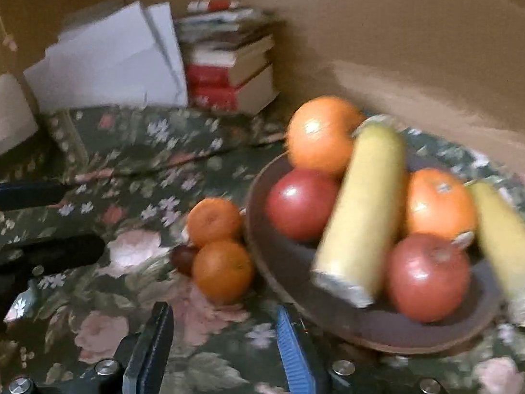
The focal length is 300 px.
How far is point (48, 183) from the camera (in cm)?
18.7
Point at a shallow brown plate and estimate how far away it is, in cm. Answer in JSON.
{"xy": [379, 327], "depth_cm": 13.4}
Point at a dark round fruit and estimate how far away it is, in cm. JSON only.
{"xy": [429, 275], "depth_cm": 11.3}
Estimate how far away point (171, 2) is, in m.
0.34
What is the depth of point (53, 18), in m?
0.29
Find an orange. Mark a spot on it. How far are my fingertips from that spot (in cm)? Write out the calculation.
Where the fingertips would meet: at (224, 321), depth ≈ 12.9 cm
Orange: at (224, 270), depth ≈ 15.6 cm
Ahead = object depth − fingertip depth = 15.6 − 12.9 = 2.7 cm
Right of the fingertips ≈ 0.0 cm
Down from the fingertips ≈ -2.0 cm
Distance = √(ahead² + right² + down²) = √(2.7² + 0.0² + (-2.0)²) = 3.4 cm
